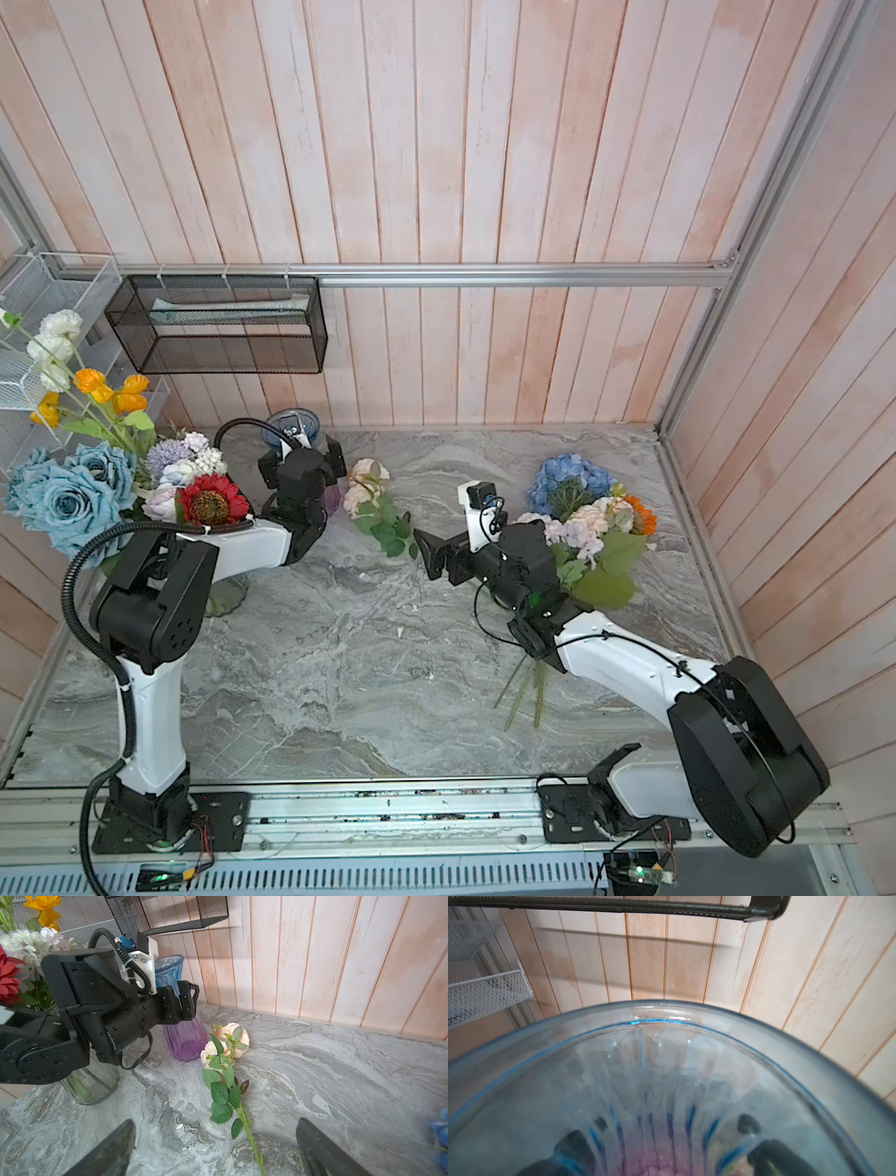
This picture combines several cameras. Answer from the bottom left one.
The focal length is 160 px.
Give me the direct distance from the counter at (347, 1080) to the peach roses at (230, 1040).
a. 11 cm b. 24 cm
b
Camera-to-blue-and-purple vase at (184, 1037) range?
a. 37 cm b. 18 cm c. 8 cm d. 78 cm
a
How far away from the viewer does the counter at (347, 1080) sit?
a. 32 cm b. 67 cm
a
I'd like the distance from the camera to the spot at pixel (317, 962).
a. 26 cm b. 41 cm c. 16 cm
b
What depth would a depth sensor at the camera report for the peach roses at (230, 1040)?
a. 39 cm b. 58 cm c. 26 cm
a
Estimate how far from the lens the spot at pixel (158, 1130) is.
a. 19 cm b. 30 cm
b
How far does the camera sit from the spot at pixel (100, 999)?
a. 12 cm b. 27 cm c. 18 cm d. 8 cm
c
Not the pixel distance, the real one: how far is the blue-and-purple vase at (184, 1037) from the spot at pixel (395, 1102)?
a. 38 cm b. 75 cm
a
